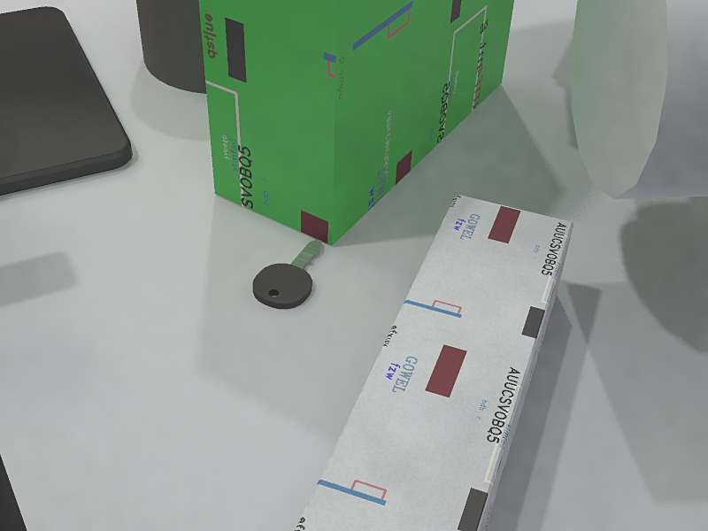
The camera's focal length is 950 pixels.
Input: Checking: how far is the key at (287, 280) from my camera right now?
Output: approximately 359 mm
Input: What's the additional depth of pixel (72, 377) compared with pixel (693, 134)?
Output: approximately 53 mm
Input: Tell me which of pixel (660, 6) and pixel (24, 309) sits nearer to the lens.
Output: pixel (660, 6)
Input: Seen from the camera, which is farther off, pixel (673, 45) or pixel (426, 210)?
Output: pixel (426, 210)
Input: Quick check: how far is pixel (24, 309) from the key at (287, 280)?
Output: approximately 97 mm
